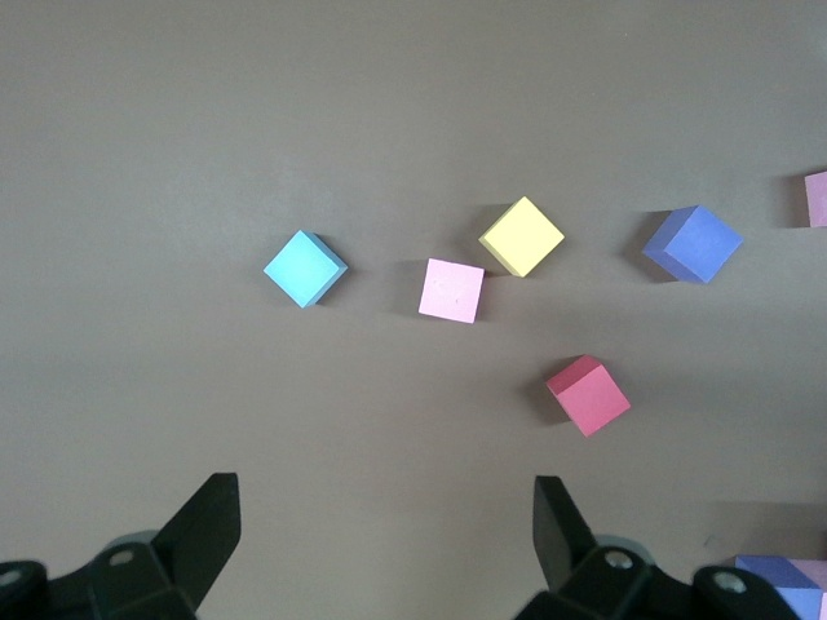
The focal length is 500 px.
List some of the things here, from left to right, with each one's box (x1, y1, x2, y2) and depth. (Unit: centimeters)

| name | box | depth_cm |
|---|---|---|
| blue cube | [264, 230, 348, 307] | 53.9 |
| pink cube | [419, 258, 485, 323] | 53.6 |
| yellow cube | [479, 196, 565, 276] | 52.6 |
| pink cube | [547, 355, 631, 437] | 54.6 |
| blue cube | [644, 205, 743, 283] | 52.5 |
| blue cube | [735, 555, 822, 620] | 56.5 |

